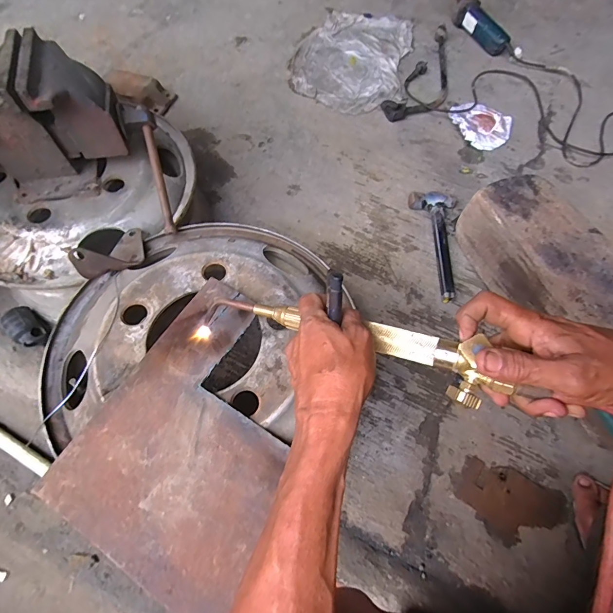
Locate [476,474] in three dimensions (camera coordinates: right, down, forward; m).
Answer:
(0.287, 0.284, 0.613)

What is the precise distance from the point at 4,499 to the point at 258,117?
101.1 cm

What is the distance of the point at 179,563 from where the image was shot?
1.210ft

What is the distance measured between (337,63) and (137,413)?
3.914ft

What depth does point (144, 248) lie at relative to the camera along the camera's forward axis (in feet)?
1.90

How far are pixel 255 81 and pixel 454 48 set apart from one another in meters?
0.68

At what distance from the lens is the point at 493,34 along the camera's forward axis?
1175 millimetres

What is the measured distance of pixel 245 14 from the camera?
1.28 metres

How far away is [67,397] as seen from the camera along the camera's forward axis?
0.47 meters

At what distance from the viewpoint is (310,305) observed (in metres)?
0.34

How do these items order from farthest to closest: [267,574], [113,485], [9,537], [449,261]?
[449,261], [9,537], [113,485], [267,574]

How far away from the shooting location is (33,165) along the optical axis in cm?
58.2

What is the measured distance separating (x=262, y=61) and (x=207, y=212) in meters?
0.65

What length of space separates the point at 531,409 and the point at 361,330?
0.514ft

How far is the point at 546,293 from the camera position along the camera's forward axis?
63.0 centimetres

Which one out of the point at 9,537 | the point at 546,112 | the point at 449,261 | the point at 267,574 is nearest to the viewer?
the point at 267,574

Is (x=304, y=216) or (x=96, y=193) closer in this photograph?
(x=96, y=193)

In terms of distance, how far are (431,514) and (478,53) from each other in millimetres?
1389

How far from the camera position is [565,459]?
2.068ft

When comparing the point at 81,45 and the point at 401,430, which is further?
the point at 81,45

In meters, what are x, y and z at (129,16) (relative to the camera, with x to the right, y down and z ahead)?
(-0.630, -1.034, 1.291)

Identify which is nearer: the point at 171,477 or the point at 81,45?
the point at 171,477

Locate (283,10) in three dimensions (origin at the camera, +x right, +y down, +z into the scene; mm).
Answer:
(-82, -1067, 1308)
